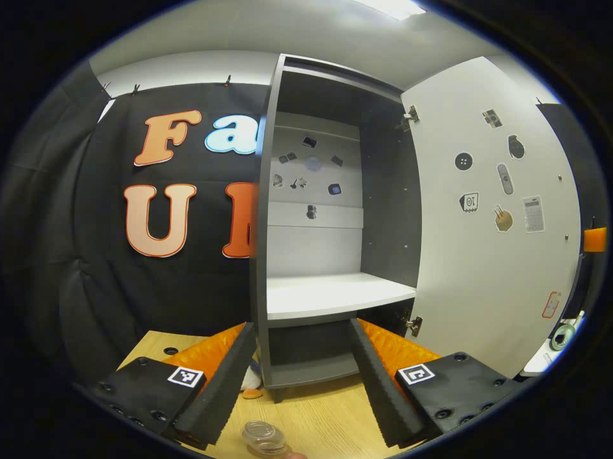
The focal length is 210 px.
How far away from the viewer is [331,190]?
0.63 m

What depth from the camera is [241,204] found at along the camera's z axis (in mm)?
674

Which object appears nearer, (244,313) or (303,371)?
(303,371)

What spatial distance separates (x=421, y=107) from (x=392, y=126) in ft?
0.43

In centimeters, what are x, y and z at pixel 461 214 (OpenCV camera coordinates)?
(29.1, -3.3, 30.0)

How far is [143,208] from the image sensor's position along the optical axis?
0.57 metres

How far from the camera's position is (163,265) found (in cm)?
59.0

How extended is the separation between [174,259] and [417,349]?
74.2 centimetres

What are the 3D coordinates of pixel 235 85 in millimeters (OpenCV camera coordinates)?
(-337, -804, 716)

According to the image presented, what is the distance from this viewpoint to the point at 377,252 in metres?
0.56

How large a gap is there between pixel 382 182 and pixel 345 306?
0.41 meters

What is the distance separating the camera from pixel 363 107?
0.49 m

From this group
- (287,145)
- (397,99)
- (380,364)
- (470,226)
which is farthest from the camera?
(287,145)

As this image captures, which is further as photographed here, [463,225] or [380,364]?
[463,225]

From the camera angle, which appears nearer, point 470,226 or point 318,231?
point 470,226

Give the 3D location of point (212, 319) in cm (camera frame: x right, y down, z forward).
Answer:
(-35.0, 38.4, 63.7)

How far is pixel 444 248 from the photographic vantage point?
0.34 m

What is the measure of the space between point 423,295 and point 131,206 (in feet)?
3.18

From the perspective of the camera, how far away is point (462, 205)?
299 mm

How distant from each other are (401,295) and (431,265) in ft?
0.31

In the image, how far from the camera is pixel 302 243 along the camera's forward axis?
58.8 centimetres

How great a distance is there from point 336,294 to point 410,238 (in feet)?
0.75

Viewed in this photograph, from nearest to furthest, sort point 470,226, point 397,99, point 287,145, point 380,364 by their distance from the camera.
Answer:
point 380,364 < point 470,226 < point 397,99 < point 287,145
